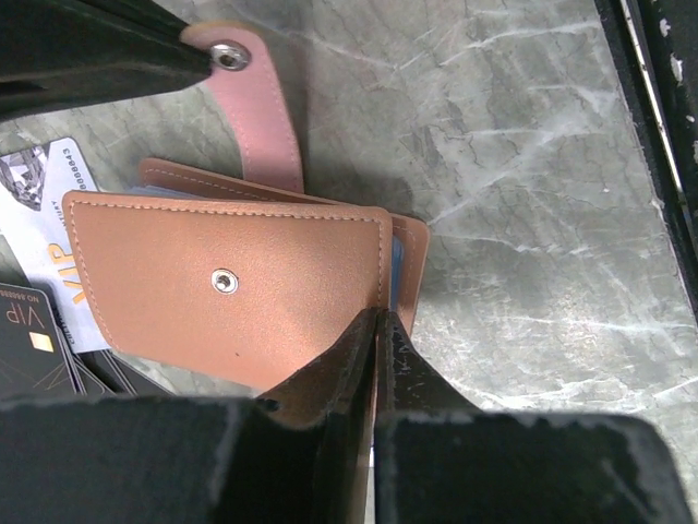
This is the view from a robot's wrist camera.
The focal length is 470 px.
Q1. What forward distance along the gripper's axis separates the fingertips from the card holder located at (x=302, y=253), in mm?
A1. 12

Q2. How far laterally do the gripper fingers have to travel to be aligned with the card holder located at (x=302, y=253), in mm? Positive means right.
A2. -23

